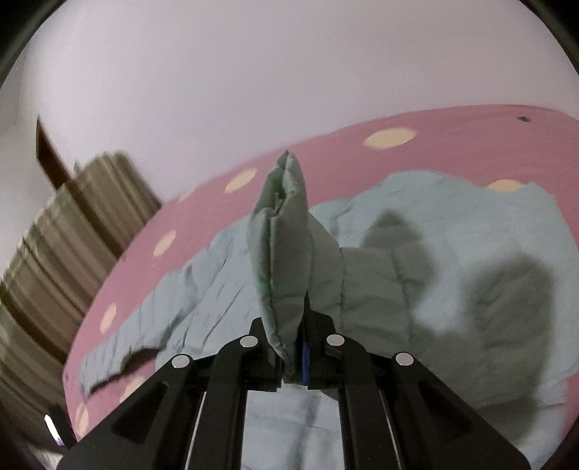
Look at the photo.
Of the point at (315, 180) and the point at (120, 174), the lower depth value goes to the point at (315, 180).
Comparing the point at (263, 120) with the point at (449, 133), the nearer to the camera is the point at (449, 133).
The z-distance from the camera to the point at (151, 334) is 31.2 cm.
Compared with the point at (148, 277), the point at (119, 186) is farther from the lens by 28.5 cm.
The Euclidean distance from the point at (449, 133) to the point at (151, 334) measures 70.9 cm.
